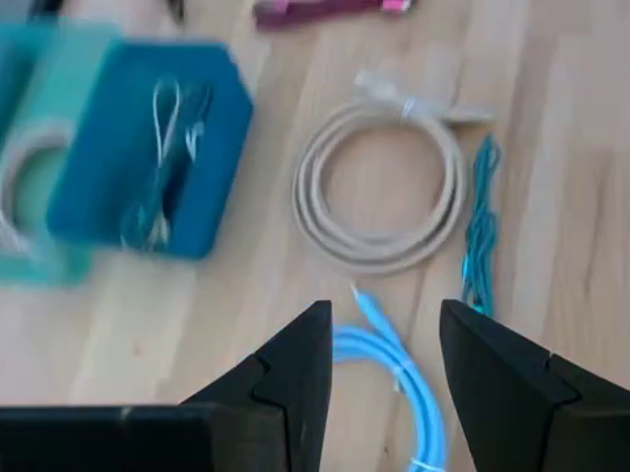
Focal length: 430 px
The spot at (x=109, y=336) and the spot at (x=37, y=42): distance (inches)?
Looks like 13.4 inches.
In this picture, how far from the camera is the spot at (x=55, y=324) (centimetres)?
The camera is 41.7 centimetres from the spot at (x=55, y=324).
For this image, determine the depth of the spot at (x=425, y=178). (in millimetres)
345 millimetres or so.
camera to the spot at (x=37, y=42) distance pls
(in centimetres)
I'd estimate 49.0 centimetres.
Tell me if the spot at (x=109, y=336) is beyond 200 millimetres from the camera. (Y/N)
Y
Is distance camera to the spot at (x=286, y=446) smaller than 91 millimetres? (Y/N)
Y
